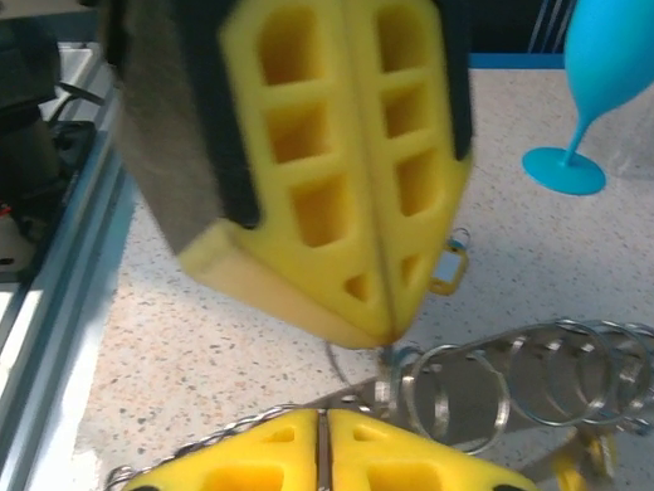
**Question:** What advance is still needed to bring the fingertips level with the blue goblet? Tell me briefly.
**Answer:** Approximately 11.4 inches.

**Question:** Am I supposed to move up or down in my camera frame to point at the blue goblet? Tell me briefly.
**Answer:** Should be up.

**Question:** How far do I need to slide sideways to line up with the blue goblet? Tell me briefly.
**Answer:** Around 8.2 inches to the right.

